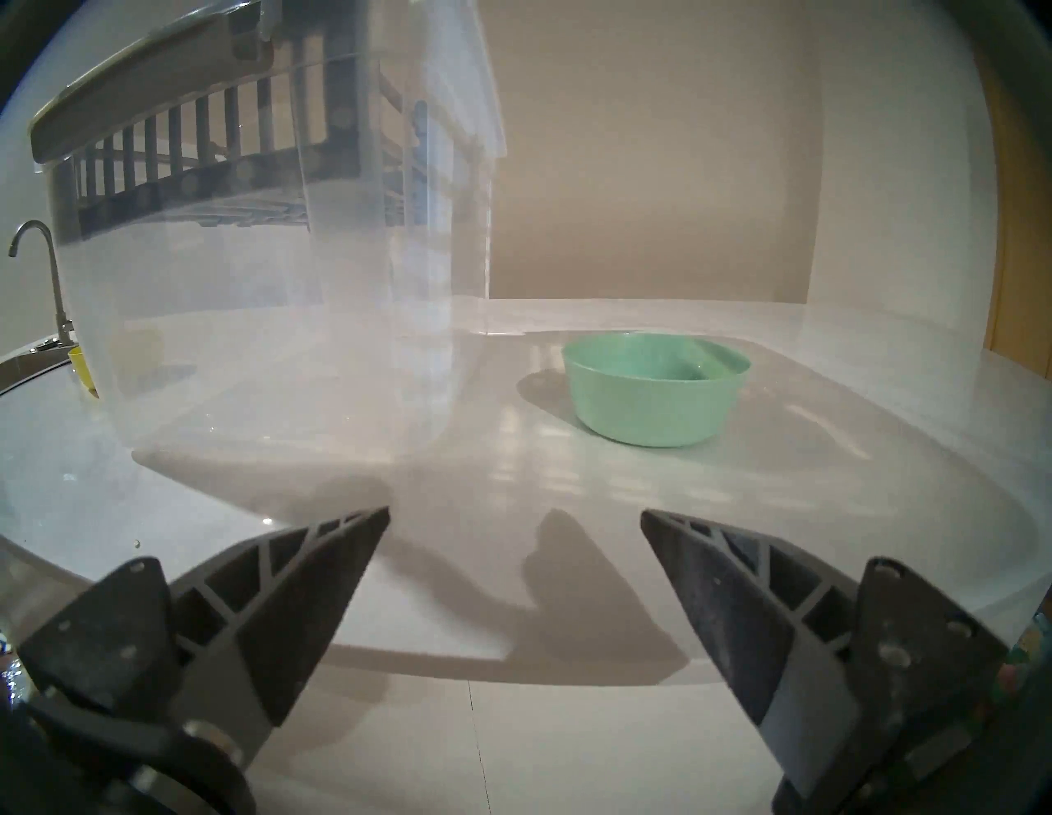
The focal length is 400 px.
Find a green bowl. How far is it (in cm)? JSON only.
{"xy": [654, 392], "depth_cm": 20.7}
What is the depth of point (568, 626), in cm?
12.3
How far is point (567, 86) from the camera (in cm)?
94.9
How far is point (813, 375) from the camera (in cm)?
36.7
